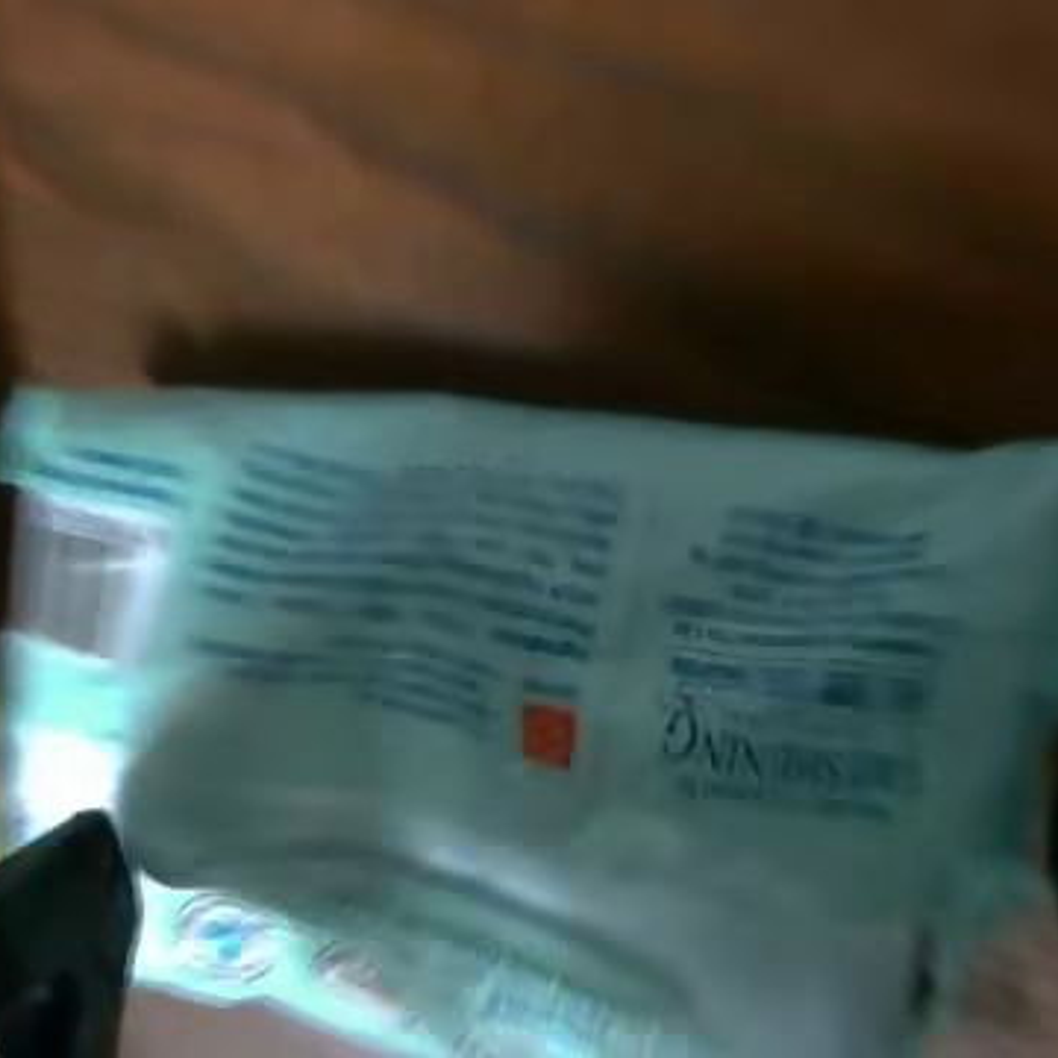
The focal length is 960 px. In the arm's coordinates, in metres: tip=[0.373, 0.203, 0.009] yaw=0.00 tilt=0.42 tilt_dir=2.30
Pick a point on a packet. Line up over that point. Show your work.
Packet: at (601, 677)
Spot straight below the gripper: (559, 875)
Error right in the picture ≈ 0.005 m
Error up in the picture ≈ 0.022 m
Picture right, in the arm's axes = (cos(yaw), sin(yaw)) = (cos(0.00), sin(0.00)) = (1.000, 0.000)
Picture up, in the arm's axes = (-sin(yaw), cos(yaw)) = (0.000, 1.000)
Move = error right · picture right + error up · picture up = 0.005 · (1.000, 0.000) + 0.022 · (0.000, 1.000) = (0.005, 0.022) m
Target = tip + move = (0.373, 0.203) + (0.005, 0.022) = (0.378, 0.225) m
Distance to move = √(0.005² + 0.022²) = 0.023 m
Lined up before the move (within 0.02 m)? 0.023 ≥ 0.02, so no
